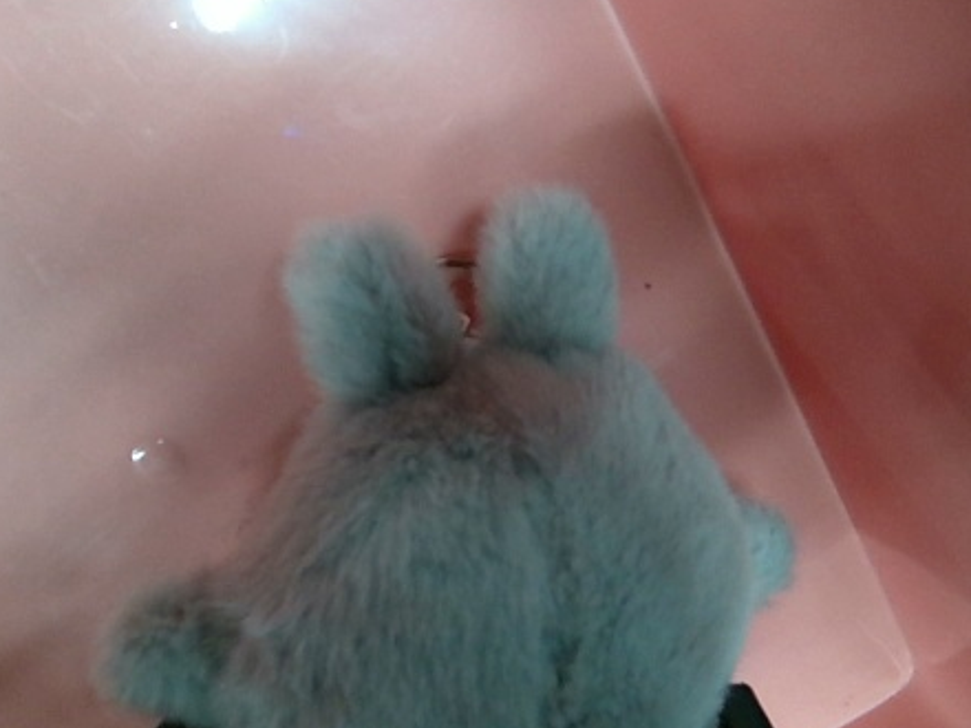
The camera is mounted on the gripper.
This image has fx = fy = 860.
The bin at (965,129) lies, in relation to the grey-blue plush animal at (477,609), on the right side of it in the image.
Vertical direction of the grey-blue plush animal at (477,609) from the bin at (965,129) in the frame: down
